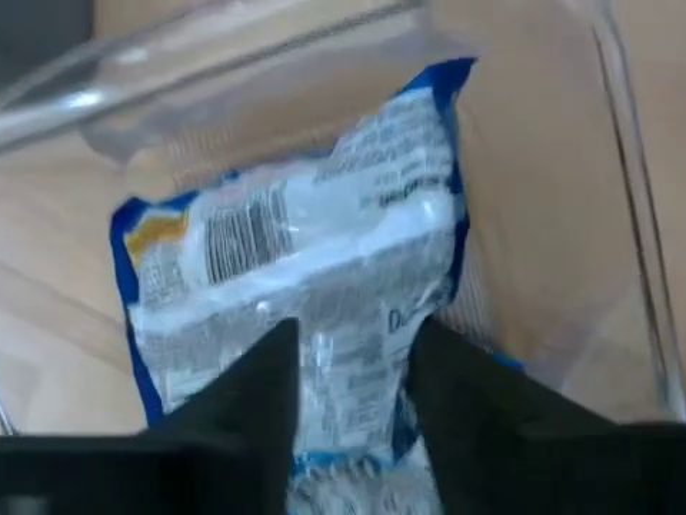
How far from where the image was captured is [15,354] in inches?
9.18

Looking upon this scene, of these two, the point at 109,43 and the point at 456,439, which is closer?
the point at 456,439

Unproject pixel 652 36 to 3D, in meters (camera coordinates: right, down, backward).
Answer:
(0.107, -0.077, -0.170)

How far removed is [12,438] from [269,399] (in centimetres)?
3.7

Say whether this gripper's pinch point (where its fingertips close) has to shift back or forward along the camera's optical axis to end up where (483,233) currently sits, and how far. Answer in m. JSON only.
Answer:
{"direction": "forward", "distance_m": 0.082}

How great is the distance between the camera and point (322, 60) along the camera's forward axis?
0.603 ft

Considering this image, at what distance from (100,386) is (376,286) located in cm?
19.2

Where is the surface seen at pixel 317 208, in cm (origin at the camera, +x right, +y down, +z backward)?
(-0.6, -1.2, -11.2)

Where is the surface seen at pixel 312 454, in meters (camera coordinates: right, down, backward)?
(-0.007, 0.047, -0.111)

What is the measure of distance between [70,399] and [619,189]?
273 mm

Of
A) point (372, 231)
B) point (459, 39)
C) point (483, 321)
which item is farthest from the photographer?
point (483, 321)

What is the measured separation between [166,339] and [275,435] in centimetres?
7.1

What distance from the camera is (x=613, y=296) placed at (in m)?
0.19

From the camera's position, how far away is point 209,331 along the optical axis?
0.398 feet

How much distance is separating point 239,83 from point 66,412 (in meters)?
0.19

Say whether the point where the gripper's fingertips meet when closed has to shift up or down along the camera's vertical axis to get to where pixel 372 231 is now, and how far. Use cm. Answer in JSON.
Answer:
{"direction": "up", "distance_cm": 2.5}

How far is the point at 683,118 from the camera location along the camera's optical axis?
17.4cm

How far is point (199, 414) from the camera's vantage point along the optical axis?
0.06 metres

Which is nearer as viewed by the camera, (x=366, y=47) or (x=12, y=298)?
(x=366, y=47)

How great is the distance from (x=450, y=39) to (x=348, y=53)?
3.9 cm

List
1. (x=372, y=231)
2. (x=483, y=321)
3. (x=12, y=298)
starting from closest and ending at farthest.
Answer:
1. (x=372, y=231)
2. (x=483, y=321)
3. (x=12, y=298)

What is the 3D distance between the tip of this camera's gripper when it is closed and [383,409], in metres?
0.02

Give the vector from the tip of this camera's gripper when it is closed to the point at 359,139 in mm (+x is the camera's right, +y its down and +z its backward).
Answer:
(2, -47, -3)

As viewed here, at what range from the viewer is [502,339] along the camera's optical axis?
20.1 cm

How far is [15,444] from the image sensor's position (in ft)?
0.11

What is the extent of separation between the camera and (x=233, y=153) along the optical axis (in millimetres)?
196

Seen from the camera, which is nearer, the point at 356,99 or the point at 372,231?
the point at 372,231
